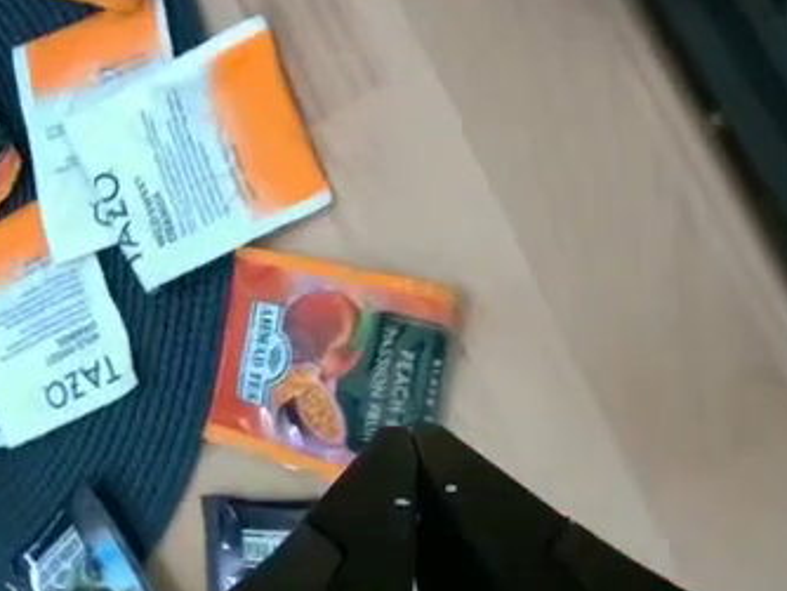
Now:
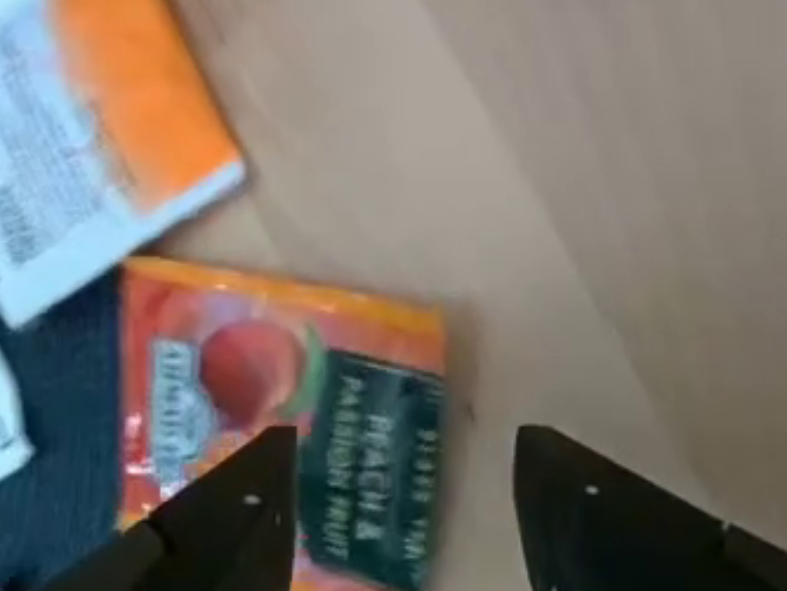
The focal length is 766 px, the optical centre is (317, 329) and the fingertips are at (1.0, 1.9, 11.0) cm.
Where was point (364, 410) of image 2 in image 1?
[397, 348]
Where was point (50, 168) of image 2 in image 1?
[193, 184]
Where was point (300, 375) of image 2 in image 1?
[356, 326]
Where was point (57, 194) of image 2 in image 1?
[196, 201]
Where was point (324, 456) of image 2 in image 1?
[370, 378]
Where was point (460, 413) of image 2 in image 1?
[457, 352]
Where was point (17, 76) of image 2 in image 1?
[178, 123]
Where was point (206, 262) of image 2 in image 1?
[293, 254]
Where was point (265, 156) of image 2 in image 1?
[342, 189]
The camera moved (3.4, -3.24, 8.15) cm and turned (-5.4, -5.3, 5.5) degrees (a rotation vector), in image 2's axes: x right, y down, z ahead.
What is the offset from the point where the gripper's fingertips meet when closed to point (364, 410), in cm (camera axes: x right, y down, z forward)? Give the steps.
In image 1: (397, 348)
Lens distortion: small
With the camera's turn undone = (397, 348) rotated by (5.4, 5.3, -5.5) degrees = (468, 264)
Disparity in y = 264 - 410 = -146 px
Pixels from centre = 264 - 329 = -65 px
Depth = (focal length * move down - pixels from centre * move ahead) / disparity = (766 * (-3.24) - (-65) * 8.15) / (-146) = (-2481.84 - (-529.75)) / (-146) = -1952.09 / (-146) = 13.4 cm
Right of the camera = (x - centre x) * depth / focal length = (364 - 317) * 13.4 / 766 = 0.8 cm
Down from the camera = (y - centre y) * depth / focal length = (410 - 329) * 13.4 / 766 = 1.4 cm
From the fingertips = (right, down, depth) - fingertips = (0.8, 1.4, 13.4) - (1.0, 1.9, 11.0) = (-0.2, -0.5, 2.4) cm
Between the fingers? no
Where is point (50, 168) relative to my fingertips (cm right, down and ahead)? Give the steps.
In image 1: (193, 184)
Lens distortion: small
With the camera's turn undone = (193, 184) rotated by (5.4, 5.3, -5.5) degrees = (246, 119)
Disparity in x = 246 - 50 = 196 px
Pixels from centre = 246 - 317 = -71 px
Depth = (focal length * move right - pixels from centre * move ahead) / disparity = (766 * 3.4 - (-71) * 8.15) / 196 = (2604.4 - (-578.65)) / 196 = 3183.05 / 196 = 16.2 cm
Right of the camera = (x - centre x) * depth / focal length = (50 - 317) * 16.2 / 766 = -5.6 cm
Down from the camera = (y - centre y) * depth / focal length = (168 - 329) * 16.2 / 766 = -3.4 cm
From the fingertips = (right, down, depth) - fingertips = (-5.6, -3.4, 16.2) - (1.0, 1.9, 11.0) = (-6.6, -5.3, 5.2) cm
Between the fingers? no
